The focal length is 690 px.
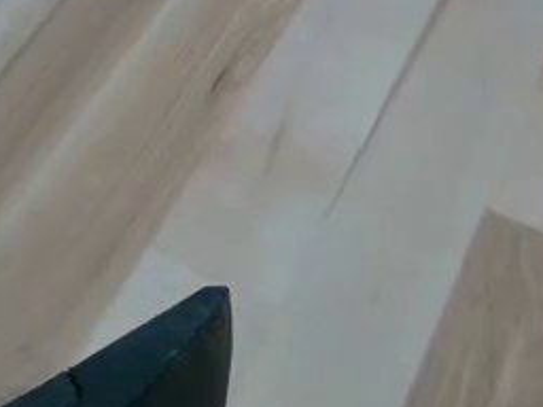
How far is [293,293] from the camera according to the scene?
8.10 inches

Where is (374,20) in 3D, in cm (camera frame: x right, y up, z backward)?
(3.8, 6.7, -24.7)

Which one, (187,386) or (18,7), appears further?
(18,7)

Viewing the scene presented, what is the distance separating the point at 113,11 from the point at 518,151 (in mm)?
151

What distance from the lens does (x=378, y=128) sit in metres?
0.228

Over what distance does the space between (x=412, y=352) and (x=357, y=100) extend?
3.43 inches

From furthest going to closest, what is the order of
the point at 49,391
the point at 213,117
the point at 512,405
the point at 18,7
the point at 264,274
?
the point at 18,7, the point at 213,117, the point at 264,274, the point at 512,405, the point at 49,391

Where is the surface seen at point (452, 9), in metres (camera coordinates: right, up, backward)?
(0.067, 0.072, -0.247)

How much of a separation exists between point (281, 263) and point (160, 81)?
0.079 metres

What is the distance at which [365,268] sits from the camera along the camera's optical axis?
208mm

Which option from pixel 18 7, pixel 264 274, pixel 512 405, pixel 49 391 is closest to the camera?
pixel 49 391

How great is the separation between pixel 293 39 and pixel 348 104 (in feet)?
0.110

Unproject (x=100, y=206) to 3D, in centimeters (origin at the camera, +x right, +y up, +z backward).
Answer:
(-5.3, -0.1, -22.1)

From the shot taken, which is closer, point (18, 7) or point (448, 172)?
point (448, 172)

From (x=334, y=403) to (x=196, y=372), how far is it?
11.3 centimetres

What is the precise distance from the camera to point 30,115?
0.236 m

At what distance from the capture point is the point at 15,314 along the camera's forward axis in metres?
0.208

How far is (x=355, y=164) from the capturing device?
223 millimetres

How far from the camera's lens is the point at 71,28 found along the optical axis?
25.1cm

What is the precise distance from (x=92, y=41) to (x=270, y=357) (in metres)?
0.129

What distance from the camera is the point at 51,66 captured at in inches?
9.61

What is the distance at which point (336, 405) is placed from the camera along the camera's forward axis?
0.629ft

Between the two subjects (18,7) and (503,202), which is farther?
(18,7)
